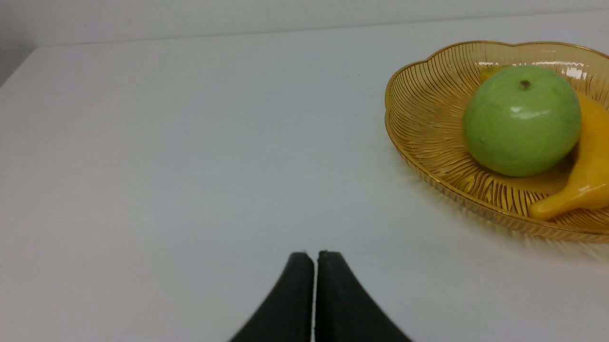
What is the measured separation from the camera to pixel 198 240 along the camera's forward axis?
303mm

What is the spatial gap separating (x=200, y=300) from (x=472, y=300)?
0.538ft

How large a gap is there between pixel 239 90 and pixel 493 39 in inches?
11.99

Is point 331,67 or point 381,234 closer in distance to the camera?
point 381,234

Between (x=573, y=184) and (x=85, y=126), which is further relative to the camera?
(x=85, y=126)

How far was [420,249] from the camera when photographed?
0.286 m

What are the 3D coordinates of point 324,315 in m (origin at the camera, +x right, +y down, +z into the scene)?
(0.004, 0.031, 0.093)

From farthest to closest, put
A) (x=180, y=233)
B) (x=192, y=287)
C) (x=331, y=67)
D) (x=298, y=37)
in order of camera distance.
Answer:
(x=298, y=37)
(x=331, y=67)
(x=180, y=233)
(x=192, y=287)

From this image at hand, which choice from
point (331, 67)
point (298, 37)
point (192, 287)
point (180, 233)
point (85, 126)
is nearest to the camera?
point (192, 287)

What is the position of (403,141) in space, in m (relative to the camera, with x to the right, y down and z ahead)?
(0.081, -0.024, 0.353)

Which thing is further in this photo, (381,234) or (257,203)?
(257,203)

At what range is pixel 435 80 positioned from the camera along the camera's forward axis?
0.410 m

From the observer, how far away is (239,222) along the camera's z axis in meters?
0.313

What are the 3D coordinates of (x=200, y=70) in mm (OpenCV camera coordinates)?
(-119, -114, 494)

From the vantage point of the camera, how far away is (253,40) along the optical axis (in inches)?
21.62

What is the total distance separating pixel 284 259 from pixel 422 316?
9.3 cm

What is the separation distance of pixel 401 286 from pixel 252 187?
14.0 centimetres

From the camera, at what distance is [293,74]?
0.476 metres

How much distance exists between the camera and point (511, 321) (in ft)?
0.802

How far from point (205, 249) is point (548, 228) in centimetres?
21.5

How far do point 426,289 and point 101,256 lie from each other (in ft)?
0.709

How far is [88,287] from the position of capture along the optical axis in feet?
0.911

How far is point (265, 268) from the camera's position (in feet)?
0.925
